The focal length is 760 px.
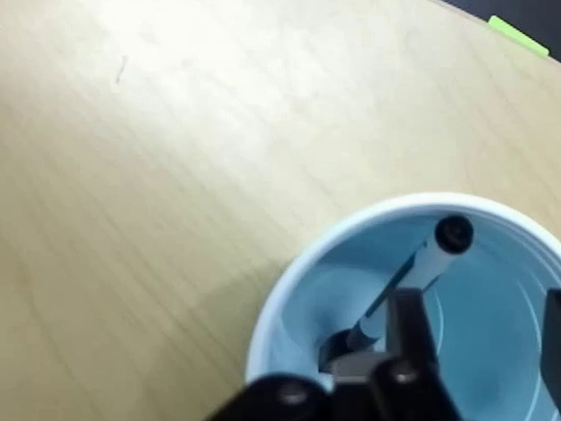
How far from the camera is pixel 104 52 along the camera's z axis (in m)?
0.291

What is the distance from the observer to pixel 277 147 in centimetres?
30.2

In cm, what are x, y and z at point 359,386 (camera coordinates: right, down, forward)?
(1.4, 3.0, 12.8)

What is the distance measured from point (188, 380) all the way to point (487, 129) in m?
0.161

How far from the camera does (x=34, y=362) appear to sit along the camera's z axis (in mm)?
288

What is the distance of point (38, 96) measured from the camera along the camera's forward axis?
287mm

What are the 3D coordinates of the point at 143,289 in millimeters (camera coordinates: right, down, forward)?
(-52, 31, 294)

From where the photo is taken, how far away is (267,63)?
301 millimetres

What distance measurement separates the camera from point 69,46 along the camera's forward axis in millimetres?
289

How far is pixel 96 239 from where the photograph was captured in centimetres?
29.1

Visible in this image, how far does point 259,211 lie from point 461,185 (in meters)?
0.086

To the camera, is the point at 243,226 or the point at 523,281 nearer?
the point at 523,281

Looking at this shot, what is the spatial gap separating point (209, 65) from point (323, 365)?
4.80 inches

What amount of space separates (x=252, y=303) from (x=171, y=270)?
0.034 metres

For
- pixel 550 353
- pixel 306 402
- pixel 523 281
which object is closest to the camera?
pixel 306 402

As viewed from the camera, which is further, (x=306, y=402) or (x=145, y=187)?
(x=145, y=187)

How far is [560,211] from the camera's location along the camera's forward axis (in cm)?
32.2

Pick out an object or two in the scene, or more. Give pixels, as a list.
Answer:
- black-capped pen (411, 270)
